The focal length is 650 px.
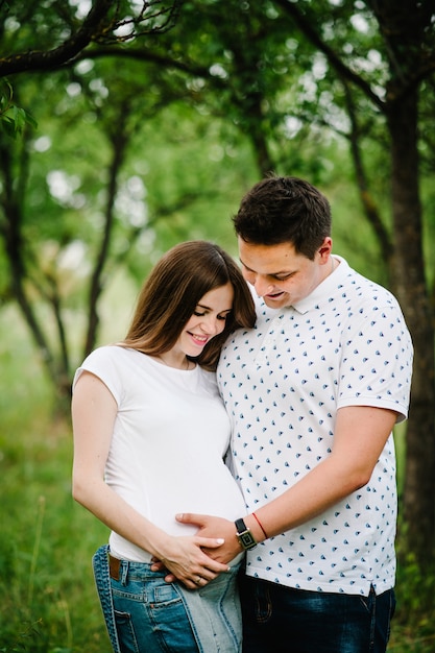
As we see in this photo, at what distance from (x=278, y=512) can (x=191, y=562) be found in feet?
1.16

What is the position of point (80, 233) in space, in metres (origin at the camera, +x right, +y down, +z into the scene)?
(-2.26, -1.54, 10.73)

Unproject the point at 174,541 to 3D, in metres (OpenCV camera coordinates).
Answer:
(-0.15, 0.76, 2.28)

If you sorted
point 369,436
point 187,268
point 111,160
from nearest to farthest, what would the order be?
point 369,436
point 187,268
point 111,160

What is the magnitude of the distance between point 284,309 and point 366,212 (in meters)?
3.26

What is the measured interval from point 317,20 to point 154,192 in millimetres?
6634

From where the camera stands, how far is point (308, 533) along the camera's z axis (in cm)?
235

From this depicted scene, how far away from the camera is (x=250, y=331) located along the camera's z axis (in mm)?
2738

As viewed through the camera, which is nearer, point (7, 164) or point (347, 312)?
point (347, 312)

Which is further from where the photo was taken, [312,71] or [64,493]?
[64,493]

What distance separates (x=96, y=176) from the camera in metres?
10.4

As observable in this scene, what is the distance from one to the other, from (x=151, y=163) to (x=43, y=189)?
182cm

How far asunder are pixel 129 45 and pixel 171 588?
3.56 metres

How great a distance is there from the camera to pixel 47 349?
31.6ft

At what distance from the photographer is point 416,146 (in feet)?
13.8

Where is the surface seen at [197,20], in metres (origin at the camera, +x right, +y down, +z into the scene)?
(-0.13, -2.05, 4.34)

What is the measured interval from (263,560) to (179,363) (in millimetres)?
850

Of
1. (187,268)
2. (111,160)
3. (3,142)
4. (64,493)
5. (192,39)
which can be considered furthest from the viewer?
(111,160)

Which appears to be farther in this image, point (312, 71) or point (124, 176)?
point (124, 176)

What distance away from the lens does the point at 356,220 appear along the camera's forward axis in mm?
11367

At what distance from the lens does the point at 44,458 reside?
7.96 metres

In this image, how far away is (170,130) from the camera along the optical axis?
9.52m

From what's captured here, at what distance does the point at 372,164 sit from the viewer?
804cm
